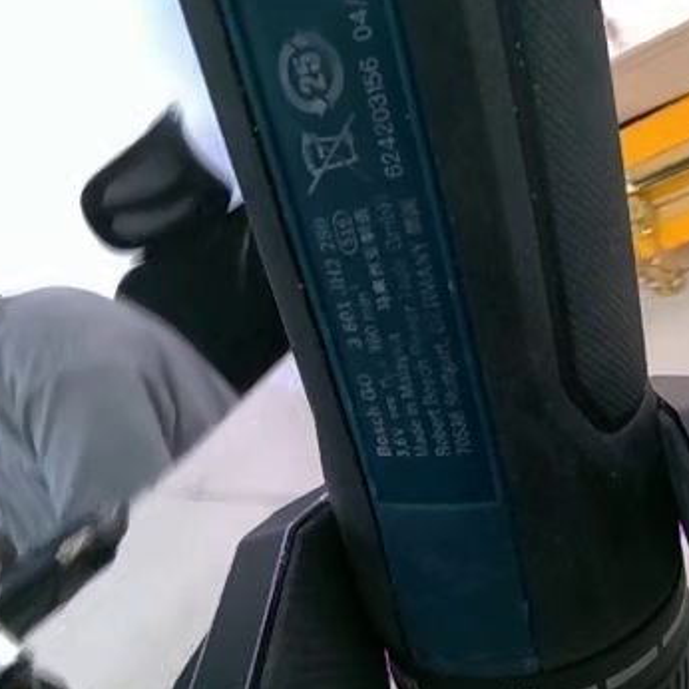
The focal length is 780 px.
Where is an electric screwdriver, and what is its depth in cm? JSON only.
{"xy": [415, 94], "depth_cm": 5.8}
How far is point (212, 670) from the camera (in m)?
0.06
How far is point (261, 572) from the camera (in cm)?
7.3
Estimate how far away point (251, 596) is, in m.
0.07
